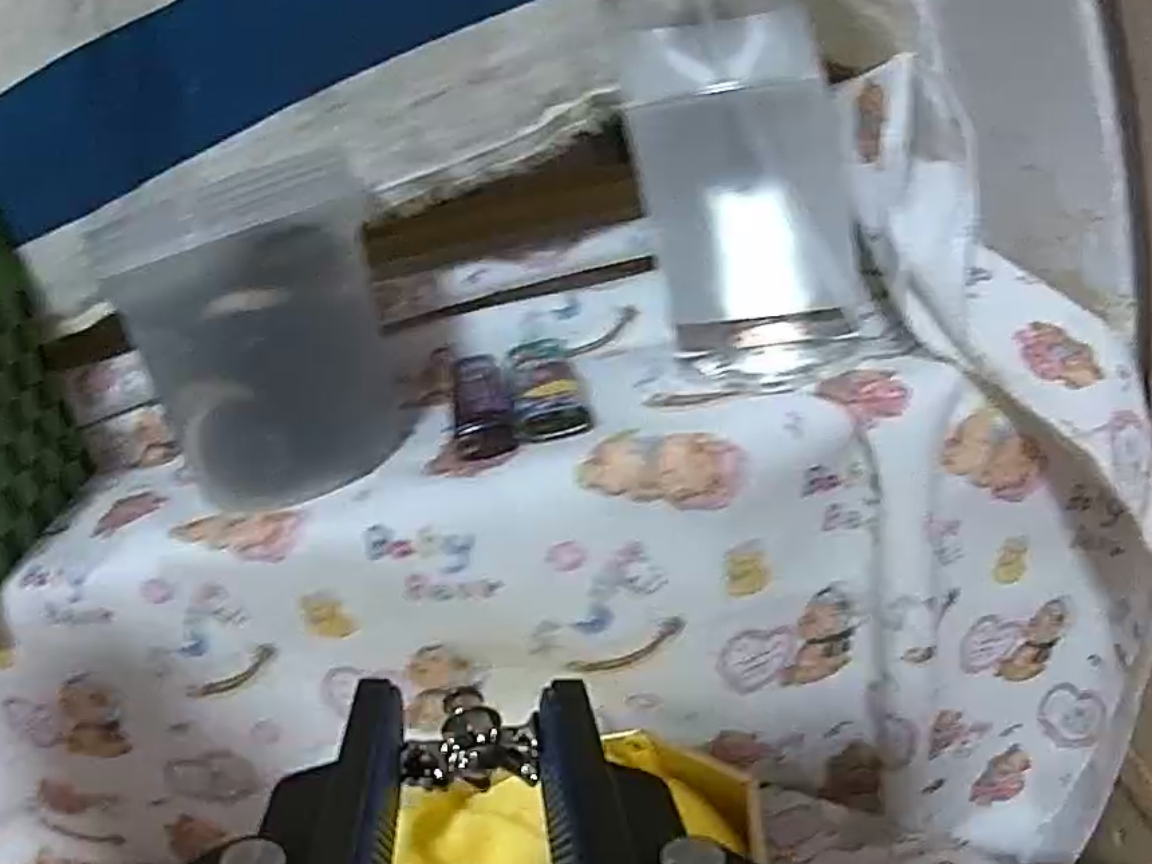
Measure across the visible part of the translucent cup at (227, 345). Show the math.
Real size ≈ 8.0 cm
Endpoints: (144, 365), (378, 309)
Size in pixels = √((378 − 144)² + (365 − 309)²) = 241 px
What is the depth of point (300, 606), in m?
0.26
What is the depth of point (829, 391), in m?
0.23
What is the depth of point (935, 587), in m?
0.23
